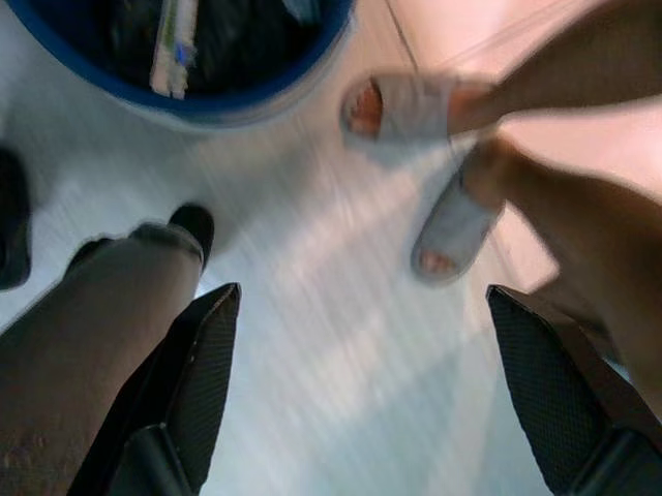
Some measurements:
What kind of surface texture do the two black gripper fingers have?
fine ridged, mesh-like texture
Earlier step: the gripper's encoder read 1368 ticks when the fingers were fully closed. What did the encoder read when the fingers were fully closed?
The encoder read 1368 ticks.
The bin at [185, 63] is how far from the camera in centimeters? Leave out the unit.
43.8
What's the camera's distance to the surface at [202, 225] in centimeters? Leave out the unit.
56.4
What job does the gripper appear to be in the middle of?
possibly putting trash in a bin
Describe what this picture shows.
Two open black gripper fingers point down at a pale floor, with a blue-rimmed bin holding dark material at the top left, a person in gray open-toed slides on the right, and someone in beige trousers and dark shoes on the left.
